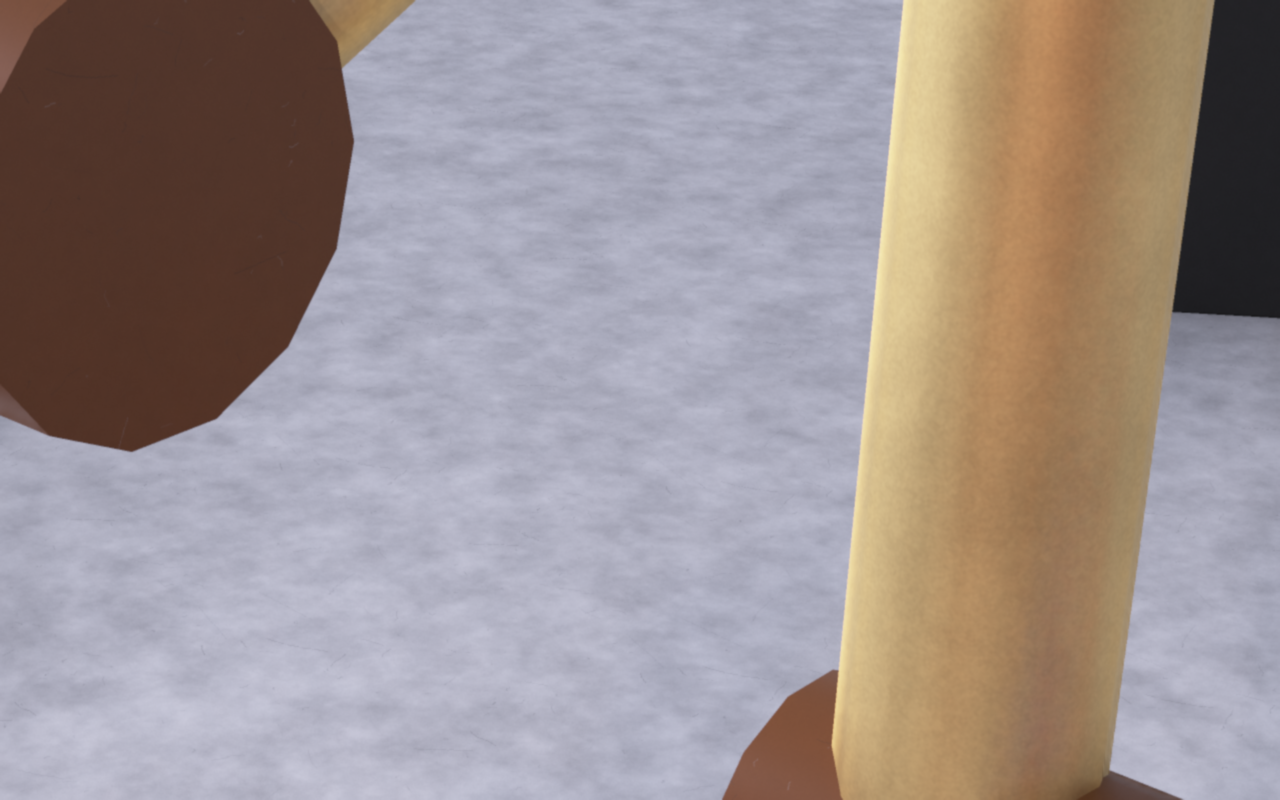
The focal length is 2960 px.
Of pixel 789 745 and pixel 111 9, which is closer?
pixel 111 9

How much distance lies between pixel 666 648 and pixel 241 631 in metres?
0.390

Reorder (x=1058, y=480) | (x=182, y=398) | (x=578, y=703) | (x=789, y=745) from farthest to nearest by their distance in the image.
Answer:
(x=578, y=703)
(x=789, y=745)
(x=1058, y=480)
(x=182, y=398)

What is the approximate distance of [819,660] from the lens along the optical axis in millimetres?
2703

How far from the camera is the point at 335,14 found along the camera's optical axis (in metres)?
0.343

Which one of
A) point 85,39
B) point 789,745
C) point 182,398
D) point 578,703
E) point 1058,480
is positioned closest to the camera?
point 85,39

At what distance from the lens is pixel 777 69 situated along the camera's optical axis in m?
4.390

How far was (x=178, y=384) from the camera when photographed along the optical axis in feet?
1.107

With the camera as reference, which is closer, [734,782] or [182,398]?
[182,398]

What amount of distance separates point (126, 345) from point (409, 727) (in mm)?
2259

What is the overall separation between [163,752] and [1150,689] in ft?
2.896

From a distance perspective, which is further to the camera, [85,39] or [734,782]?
[734,782]

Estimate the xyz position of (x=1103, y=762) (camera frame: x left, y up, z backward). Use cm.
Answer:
(-7.4, -5.8, -47.1)

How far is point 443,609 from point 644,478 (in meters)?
0.359

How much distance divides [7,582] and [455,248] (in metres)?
1.004

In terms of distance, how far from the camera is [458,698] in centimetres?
261.4

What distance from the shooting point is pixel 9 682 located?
261.2 cm

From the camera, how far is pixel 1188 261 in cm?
350.8

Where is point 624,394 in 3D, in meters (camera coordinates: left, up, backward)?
(0.017, 0.006, -3.251)

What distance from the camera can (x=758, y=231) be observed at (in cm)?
374.5

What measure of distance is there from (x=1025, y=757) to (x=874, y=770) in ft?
0.081

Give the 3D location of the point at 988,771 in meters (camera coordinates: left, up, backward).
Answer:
(-0.054, -0.058, -0.459)

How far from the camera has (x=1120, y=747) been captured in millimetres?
2577
